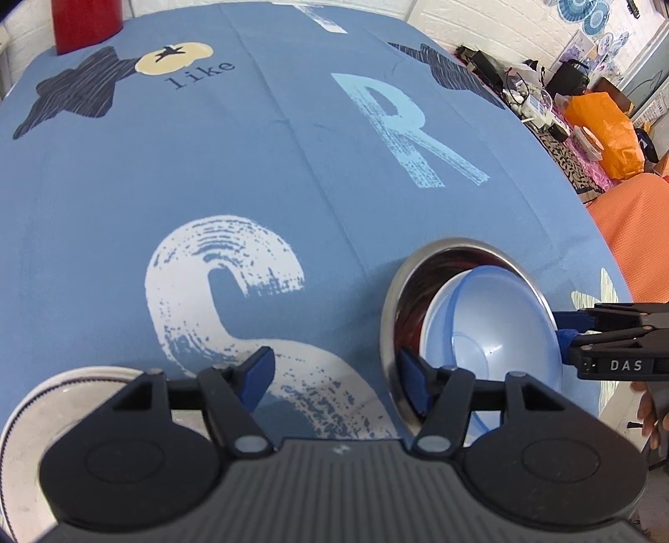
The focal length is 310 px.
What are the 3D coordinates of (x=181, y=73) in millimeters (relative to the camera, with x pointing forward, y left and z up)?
(265, 187, 235)

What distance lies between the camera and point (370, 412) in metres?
0.18

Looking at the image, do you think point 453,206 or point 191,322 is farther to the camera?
point 453,206

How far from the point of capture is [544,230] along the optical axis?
31.5 cm

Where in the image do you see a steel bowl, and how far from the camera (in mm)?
(455,247), 183 mm

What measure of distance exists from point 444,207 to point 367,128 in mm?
112

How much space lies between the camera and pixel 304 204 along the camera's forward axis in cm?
22.7

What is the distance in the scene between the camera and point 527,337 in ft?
0.56

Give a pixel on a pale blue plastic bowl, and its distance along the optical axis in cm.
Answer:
(493, 330), 17.5 cm

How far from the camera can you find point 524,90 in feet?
2.40

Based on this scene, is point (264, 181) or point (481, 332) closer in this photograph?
point (481, 332)

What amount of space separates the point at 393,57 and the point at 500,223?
0.34 meters

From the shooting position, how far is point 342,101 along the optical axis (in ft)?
1.00

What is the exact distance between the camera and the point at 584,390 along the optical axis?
234 mm

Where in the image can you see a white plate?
[54, 401]

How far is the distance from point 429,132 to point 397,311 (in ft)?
0.86

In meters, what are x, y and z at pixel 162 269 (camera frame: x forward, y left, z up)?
(0.175, 0.116, 0.005)

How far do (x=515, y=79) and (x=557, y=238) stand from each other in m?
0.76

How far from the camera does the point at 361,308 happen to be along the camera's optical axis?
0.668 feet

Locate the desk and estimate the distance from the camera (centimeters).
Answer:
(267,167), 23.3 centimeters

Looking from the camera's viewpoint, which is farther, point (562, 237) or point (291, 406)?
point (562, 237)
